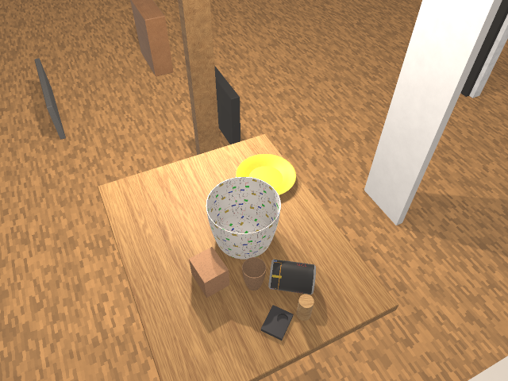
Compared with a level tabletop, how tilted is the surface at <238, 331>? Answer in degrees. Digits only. 0
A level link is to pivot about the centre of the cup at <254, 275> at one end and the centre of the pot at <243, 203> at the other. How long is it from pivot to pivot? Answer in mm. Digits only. 155
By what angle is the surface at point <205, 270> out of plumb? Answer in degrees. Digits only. 90
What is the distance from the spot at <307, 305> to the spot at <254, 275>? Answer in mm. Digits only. 174
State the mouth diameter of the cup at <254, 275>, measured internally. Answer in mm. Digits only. 56
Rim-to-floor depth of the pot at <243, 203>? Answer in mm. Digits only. 136
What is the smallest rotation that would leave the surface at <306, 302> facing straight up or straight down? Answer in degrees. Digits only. 1
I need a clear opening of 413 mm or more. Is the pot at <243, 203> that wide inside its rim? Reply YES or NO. NO.
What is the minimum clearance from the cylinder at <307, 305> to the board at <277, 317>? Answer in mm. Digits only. 9
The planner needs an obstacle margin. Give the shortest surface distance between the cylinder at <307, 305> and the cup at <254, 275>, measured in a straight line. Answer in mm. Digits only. 99
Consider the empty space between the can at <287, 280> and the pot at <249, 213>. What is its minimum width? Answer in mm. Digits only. 46
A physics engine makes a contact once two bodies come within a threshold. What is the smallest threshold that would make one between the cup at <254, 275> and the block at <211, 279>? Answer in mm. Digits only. 33
